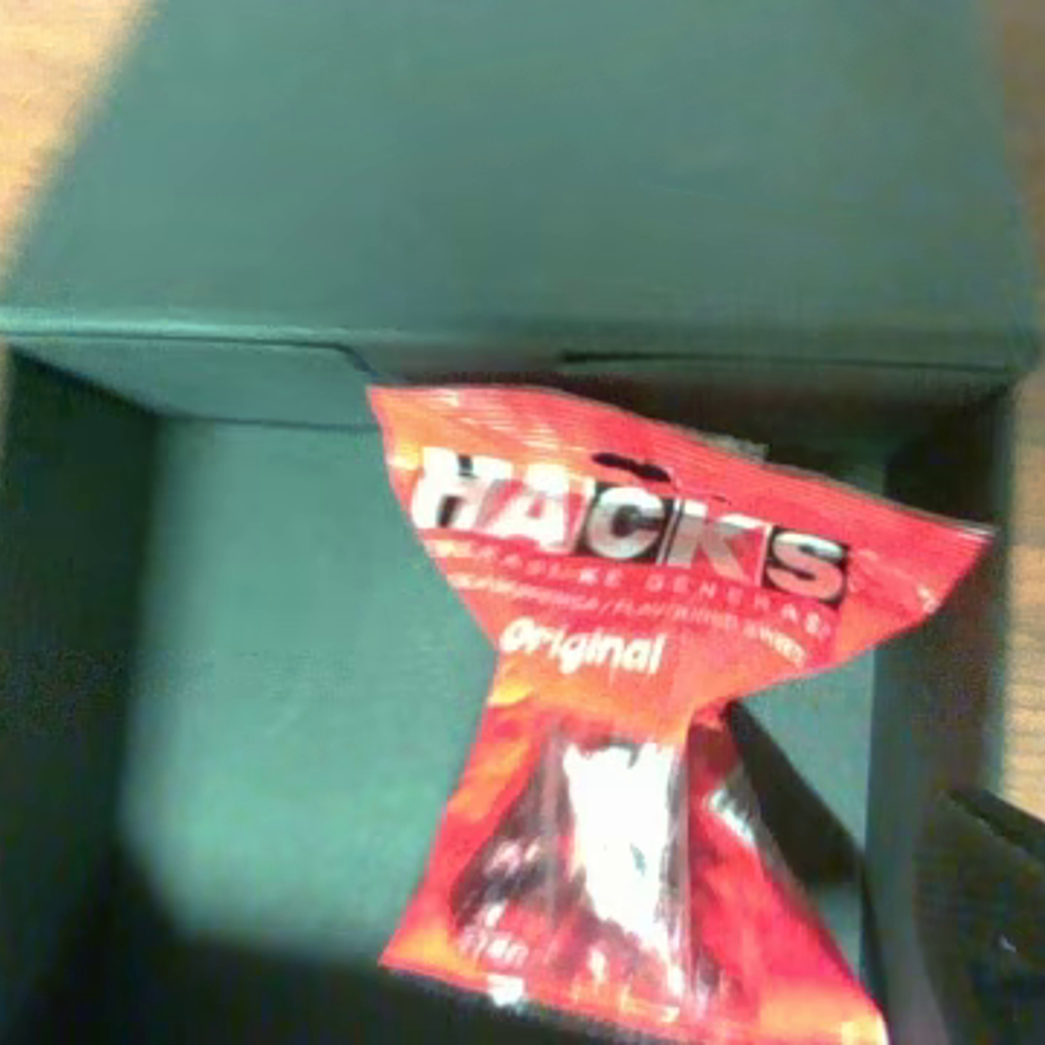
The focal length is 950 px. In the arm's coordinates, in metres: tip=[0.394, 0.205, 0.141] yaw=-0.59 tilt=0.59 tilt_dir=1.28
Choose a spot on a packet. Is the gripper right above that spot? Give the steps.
Packet: at (674, 576)
Spot straight below the gripper: (536, 749)
Offset right in the picture ≈ 0.028 m
Offset up in the picture ≈ 0.035 m
Picture right, in the arm's axes = (cos(yaw), sin(yaw)) = (cos(-0.59), sin(-0.59)) = (0.831, -0.556)
Picture up, in the arm's axes = (-sin(yaw), cos(yaw)) = (0.556, 0.831)
Move = offset right × picture right + offset up × picture up = 0.028 × (0.831, -0.556) + 0.035 × (0.556, 0.831) = (0.043, 0.014) m
Target = tip + move = (0.394, 0.205) + (0.043, 0.014) = (0.437, 0.219) m
Distance to move = √(0.043² + 0.014²) = 0.045 m
Lined up (within 0.02 m)? 0.045 ≥ 0.02, so no
